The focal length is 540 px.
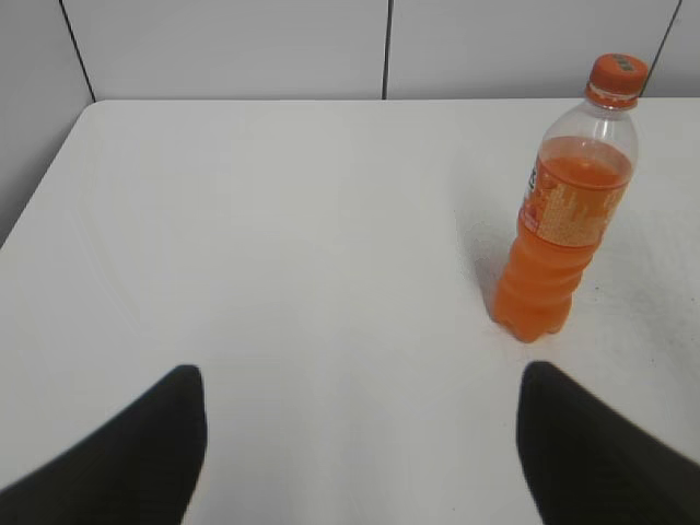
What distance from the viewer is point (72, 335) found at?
45.7 cm

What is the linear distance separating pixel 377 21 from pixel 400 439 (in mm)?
525

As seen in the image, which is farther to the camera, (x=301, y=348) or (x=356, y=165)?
(x=356, y=165)

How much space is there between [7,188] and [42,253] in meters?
0.12

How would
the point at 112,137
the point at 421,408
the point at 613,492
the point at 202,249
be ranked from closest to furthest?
1. the point at 613,492
2. the point at 421,408
3. the point at 202,249
4. the point at 112,137

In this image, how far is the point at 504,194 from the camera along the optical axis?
60.5 centimetres

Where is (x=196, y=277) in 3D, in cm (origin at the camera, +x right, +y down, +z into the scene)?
(-14.5, 3.1, 50.8)

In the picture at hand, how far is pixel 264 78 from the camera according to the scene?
74.4 centimetres

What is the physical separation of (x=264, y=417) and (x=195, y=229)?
0.762ft

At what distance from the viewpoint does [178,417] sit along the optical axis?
0.10m

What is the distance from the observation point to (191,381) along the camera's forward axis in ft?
0.36

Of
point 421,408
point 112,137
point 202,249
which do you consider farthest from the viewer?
point 112,137

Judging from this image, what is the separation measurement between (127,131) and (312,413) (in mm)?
471

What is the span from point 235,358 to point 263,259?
0.12 metres

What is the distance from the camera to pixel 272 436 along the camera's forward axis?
1.289ft

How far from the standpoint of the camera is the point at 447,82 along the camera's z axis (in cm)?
76.3

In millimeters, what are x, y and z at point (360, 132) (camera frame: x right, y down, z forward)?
(13, -145, 698)

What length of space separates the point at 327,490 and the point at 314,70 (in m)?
0.55

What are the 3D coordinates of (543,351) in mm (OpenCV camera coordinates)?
(161, 89, 451)

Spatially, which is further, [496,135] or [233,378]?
[496,135]

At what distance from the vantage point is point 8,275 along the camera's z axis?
507 mm

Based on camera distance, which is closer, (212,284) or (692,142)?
(212,284)

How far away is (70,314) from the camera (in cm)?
47.3
